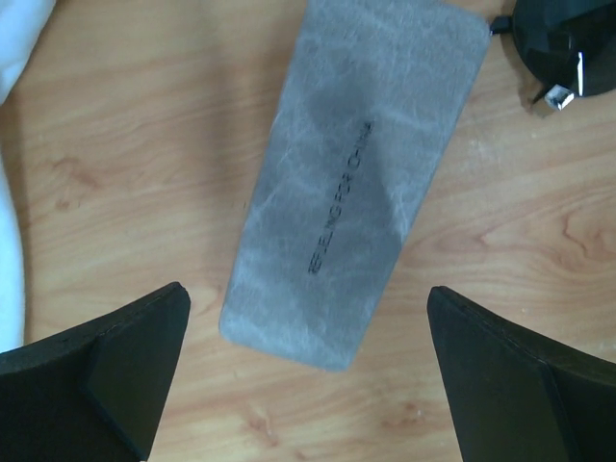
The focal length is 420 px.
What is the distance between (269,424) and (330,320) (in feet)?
0.364

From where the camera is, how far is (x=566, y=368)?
73 millimetres

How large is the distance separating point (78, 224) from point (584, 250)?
10.04 inches

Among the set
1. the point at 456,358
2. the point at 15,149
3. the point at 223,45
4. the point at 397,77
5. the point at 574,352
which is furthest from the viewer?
the point at 15,149

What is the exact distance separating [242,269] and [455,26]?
122 mm

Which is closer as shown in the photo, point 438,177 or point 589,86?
point 589,86

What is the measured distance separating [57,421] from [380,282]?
0.424ft

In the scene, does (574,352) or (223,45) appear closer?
(574,352)

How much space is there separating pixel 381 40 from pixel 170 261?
147 mm

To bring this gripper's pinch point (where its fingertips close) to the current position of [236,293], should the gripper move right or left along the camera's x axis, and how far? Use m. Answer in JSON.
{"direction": "left", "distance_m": 0.031}

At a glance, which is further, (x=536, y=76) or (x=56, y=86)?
(x=56, y=86)

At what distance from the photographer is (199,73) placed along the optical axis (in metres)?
0.183

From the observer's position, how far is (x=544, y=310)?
215mm

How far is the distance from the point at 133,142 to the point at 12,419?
157mm

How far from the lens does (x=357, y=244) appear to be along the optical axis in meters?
0.171

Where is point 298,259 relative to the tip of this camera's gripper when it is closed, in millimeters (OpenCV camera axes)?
(-4, -8, 25)

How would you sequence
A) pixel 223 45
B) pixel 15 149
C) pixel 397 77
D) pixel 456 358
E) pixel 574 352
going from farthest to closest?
pixel 15 149, pixel 223 45, pixel 397 77, pixel 456 358, pixel 574 352

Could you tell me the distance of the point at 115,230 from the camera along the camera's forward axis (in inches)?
8.38

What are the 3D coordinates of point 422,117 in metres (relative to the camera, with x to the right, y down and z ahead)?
(0.041, -0.041, 0.151)

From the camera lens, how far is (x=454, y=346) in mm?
119

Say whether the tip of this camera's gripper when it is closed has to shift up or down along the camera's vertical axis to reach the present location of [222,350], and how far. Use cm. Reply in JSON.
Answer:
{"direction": "down", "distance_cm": 4.8}

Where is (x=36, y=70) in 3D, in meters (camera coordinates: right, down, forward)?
(-0.123, -0.072, 0.186)

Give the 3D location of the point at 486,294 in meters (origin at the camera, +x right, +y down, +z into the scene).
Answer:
(0.092, 0.033, 0.213)

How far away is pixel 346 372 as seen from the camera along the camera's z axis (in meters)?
0.236

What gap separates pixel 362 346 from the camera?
229 millimetres

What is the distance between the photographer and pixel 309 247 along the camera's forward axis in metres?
0.173

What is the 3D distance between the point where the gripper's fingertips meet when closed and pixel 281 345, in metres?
0.054
